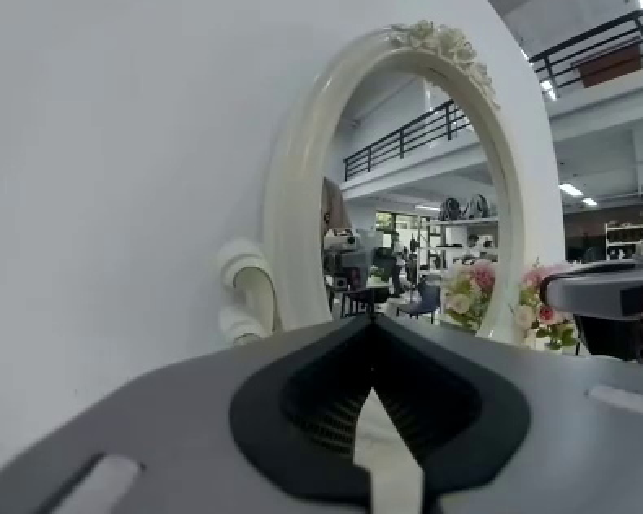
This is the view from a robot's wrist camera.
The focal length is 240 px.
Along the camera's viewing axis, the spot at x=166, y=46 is 19 cm out.
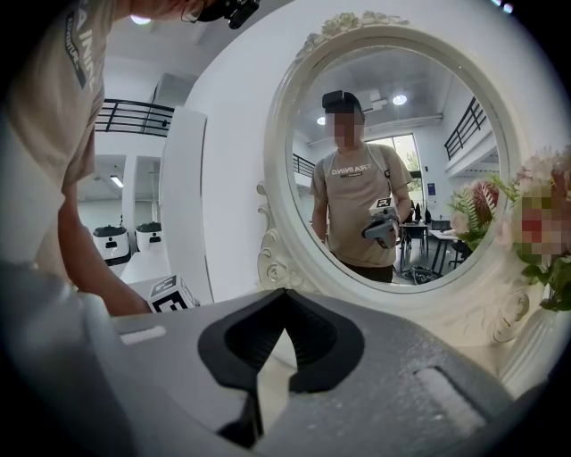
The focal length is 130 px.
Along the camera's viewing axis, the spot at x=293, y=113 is 29 cm out.
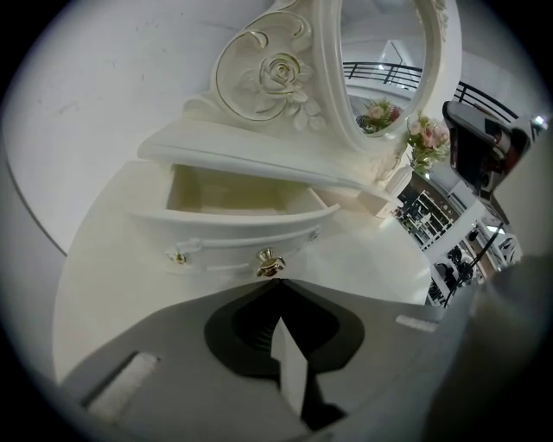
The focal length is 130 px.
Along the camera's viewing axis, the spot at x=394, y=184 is 38 cm out.
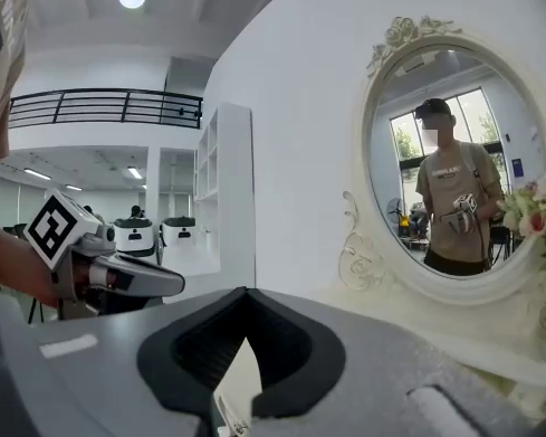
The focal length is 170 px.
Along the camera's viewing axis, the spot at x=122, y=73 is 207 cm out.
